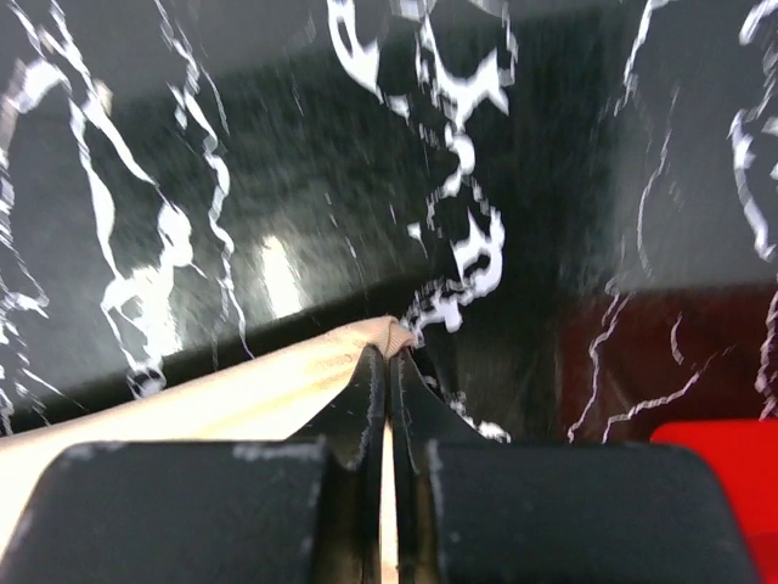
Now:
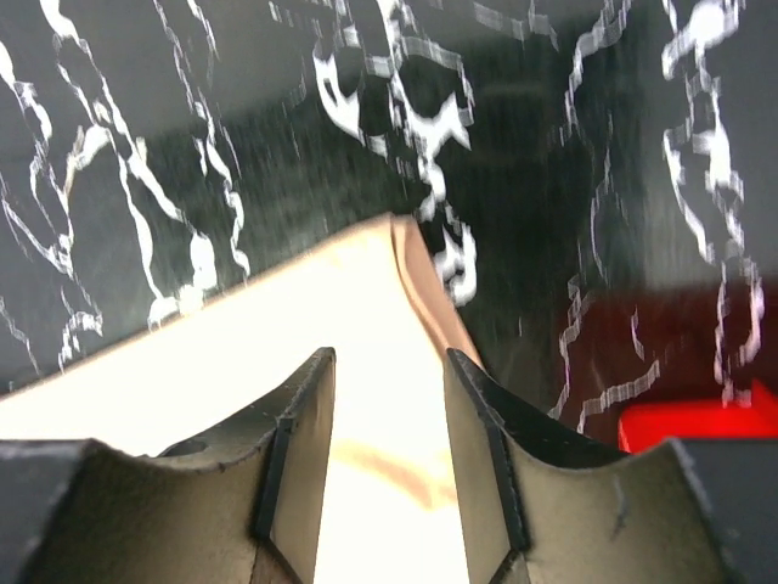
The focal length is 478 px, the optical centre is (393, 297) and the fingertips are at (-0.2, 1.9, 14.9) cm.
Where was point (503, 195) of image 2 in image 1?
[542, 172]
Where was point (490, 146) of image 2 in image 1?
[532, 113]
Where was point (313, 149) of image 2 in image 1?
[318, 105]
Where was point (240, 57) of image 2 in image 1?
out of view
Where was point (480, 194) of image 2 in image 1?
[515, 170]
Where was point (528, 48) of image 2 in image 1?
out of view
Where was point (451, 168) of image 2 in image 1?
[483, 138]
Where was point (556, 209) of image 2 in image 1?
[601, 193]
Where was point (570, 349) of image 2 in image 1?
[600, 351]
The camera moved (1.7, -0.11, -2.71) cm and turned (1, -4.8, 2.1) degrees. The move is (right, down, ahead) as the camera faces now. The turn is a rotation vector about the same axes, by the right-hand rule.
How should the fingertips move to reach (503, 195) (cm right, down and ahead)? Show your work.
In image 1: (542, 172)
Lens distortion: small
With the camera's turn undone = (542, 172) rotated by (-1, 4.8, -2.1) degrees = (582, 171)
Disparity in x = 582 − 503 = 79 px
Pixels from centre = 582 − 393 = 189 px
Depth = (focal length × move right − pixels from centre × move ahead) / disparity = (478 × 1.7 − 189 × (-2.71)) / 79 = (812.6 − (-512.19)) / 79 = 1324.79 / 79 = 16.8 cm
Right of the camera = (x − centre x) × depth / focal length = (503 − 393) × 16.8 / 478 = 3.9 cm
Down from the camera = (y − centre y) × depth / focal length = (195 − 297) × 16.8 / 478 = -3.6 cm
Offset = (right, down, depth) − fingertips = (3.9, -3.6, 16.8) − (-0.2, 1.9, 14.9) = (4.1, -5.5, 1.9) cm
Between the fingers? no
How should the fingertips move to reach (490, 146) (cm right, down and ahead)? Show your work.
In image 1: (532, 113)
Lens distortion: small
With the camera's turn undone = (532, 113) rotated by (-1, 4.8, -2.1) degrees = (569, 112)
Disparity in x = 569 − 490 = 79 px
Pixels from centre = 569 − 393 = 176 px
Depth = (focal length × move right − pixels from centre × move ahead) / disparity = (478 × 1.7 − 176 × (-2.71)) / 79 = (812.6 − (-476.96)) / 79 = 1289.56 / 79 = 16.3 cm
Right of the camera = (x − centre x) × depth / focal length = (490 − 393) × 16.3 / 478 = 3.3 cm
Down from the camera = (y − centre y) × depth / focal length = (146 − 297) × 16.3 / 478 = -5.1 cm
Offset = (right, down, depth) − fingertips = (3.3, -5.1, 16.3) − (-0.2, 1.9, 14.9) = (3.5, -7.0, 1.4) cm
Between the fingers? no
